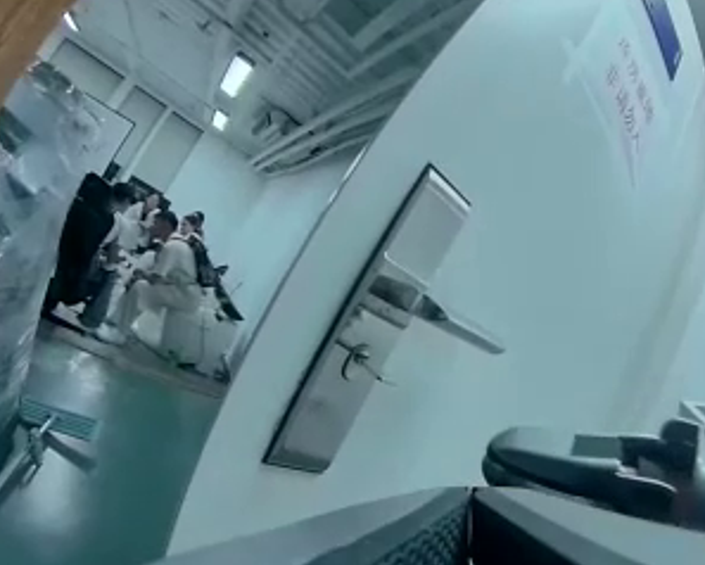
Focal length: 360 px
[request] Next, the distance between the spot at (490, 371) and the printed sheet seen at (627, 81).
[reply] around 1.8 feet
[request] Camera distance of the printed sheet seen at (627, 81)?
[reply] around 1.5 feet
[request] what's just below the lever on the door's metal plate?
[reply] there's a key sticking out of the lock just below the lever.
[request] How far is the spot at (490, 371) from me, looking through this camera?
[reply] around 1.5 feet
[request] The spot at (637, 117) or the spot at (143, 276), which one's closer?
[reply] the spot at (637, 117)
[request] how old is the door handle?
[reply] can't tell from the photo
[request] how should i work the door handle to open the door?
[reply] grip the lever, press it down gently, then push or pull the door without forcing it.
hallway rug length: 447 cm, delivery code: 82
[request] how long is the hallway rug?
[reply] the hallway rug is 447 cm long.
